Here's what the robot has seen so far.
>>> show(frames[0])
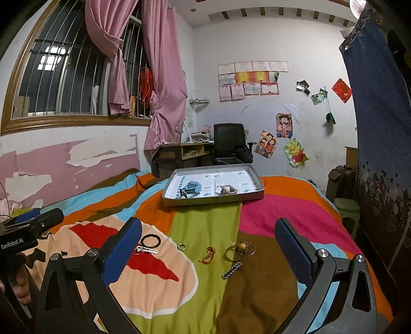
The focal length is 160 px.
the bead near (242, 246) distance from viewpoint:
0.37 m
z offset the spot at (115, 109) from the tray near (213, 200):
0.57 m
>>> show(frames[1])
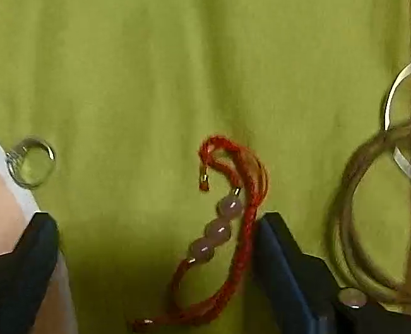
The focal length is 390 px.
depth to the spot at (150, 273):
0.11 m
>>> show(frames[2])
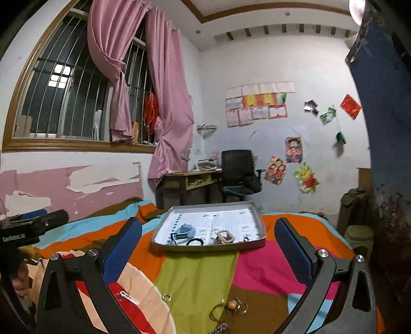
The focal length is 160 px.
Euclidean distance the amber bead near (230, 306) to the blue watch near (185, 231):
0.28 m
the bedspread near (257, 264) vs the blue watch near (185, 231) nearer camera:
the bedspread
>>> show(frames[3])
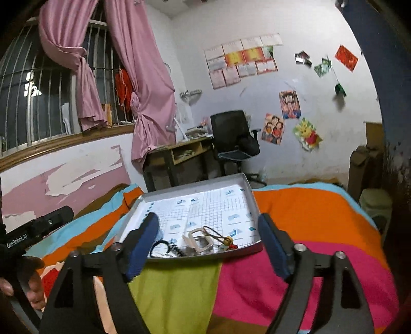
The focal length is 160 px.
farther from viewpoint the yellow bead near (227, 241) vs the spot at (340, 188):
the spot at (340, 188)
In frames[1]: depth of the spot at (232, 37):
0.13 m
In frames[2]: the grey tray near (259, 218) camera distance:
0.50 m
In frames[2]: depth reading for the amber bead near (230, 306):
0.25 m
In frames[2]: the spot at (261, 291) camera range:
0.29 m
